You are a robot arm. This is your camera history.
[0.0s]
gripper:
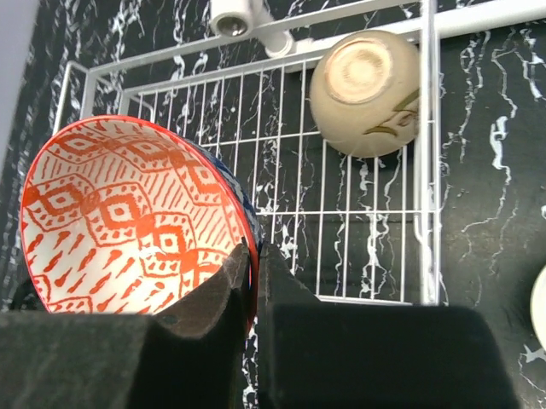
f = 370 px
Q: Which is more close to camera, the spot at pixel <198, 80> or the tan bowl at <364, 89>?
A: The tan bowl at <364, 89> is nearer the lens.
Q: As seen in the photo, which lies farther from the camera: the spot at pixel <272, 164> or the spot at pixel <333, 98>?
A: The spot at pixel <272, 164>, I'd say.
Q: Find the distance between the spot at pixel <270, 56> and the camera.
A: 421 mm from the camera.
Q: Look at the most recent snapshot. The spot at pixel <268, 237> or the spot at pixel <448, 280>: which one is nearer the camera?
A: The spot at pixel <448, 280> sits closer.
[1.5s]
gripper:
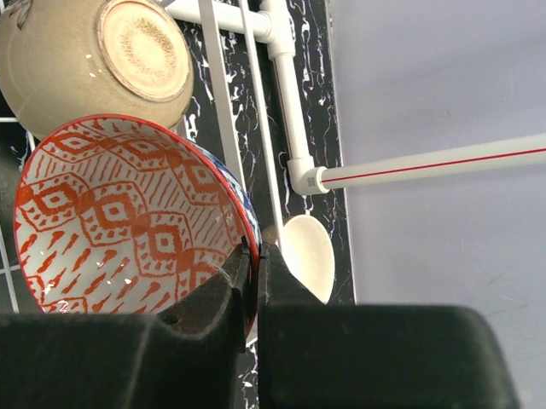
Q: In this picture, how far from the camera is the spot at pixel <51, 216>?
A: About 172 mm from the camera.
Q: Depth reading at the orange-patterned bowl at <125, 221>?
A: The camera is 183 mm from the orange-patterned bowl at <125, 221>.
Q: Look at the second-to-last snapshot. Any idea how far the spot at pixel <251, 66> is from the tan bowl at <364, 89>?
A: Best guess: 176 mm.
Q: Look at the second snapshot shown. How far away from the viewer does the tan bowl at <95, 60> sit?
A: Estimated at 190 mm.
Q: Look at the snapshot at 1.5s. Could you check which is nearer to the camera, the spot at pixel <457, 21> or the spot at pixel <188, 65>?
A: The spot at pixel <188, 65> is closer to the camera.
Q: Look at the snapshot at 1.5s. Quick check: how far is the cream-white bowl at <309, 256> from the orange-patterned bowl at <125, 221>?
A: roughly 290 mm
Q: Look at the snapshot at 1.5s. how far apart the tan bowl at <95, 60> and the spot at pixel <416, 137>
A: That's roughly 499 mm.
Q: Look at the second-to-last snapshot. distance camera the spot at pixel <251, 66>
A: 431 mm or so.
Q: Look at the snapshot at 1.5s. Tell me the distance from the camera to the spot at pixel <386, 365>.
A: Looks like 30 mm.
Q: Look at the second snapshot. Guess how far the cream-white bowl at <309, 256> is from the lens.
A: Approximately 443 mm.
